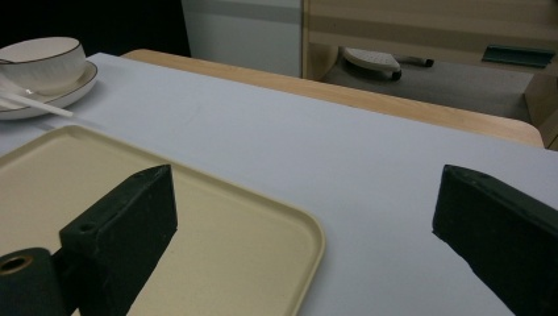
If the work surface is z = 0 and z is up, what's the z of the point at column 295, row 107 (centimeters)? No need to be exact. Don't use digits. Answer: zero centimetres
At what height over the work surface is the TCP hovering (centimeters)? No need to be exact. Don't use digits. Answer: fourteen centimetres
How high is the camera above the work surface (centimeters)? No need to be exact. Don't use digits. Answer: twenty-two centimetres
